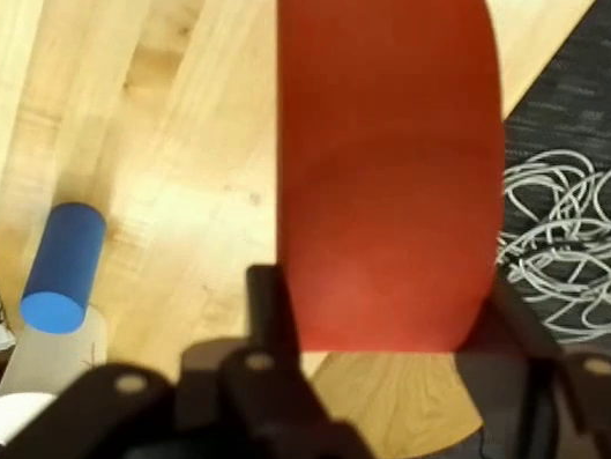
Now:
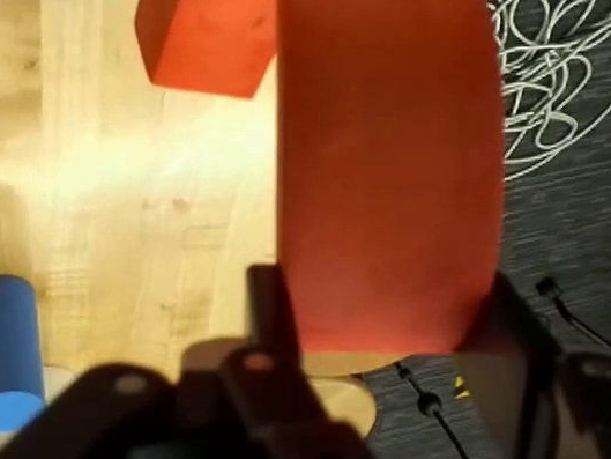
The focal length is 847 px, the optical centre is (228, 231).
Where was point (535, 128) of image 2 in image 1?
[585, 303]
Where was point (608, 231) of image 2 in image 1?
out of view
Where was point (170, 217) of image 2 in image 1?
[242, 206]
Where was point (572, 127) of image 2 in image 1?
out of view
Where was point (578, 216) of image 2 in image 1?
hidden
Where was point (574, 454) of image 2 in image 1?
on the gripper
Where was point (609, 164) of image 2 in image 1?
out of view
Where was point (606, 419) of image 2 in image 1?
on the gripper
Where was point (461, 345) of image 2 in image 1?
on the gripper
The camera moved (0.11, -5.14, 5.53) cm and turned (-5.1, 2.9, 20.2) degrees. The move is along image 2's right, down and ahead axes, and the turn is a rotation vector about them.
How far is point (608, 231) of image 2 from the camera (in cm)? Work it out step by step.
In image 1: out of view, so can't triangulate
Depth ≈ 260.2 cm
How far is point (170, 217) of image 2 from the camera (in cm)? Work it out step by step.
In image 1: (242, 206)
Lens distortion: small
Without the rotation = (242, 206) rotated by (5.1, -2.9, -20.2) degrees = (177, 136)
Parallax in y = 136 - 217 = -81 px
Pixels from centre = 136 - 231 = -95 px
Depth = (focal length × move down - pixels from centre × move ahead) / parallax = (847 × (-5.14) - (-95) × 5.53) / (-81) = (-4353.58 - (-525.35)) / (-81) = -3828.23 / (-81) = 47.3 cm
